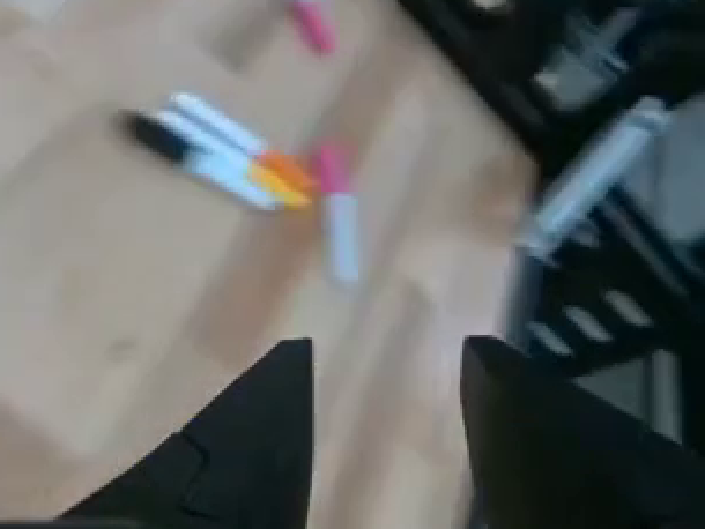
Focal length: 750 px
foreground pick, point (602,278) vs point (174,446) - point (174,446)
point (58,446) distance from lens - 10.4 in
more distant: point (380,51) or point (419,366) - point (380,51)
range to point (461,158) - 22.0 in
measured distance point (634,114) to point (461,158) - 5.6 in
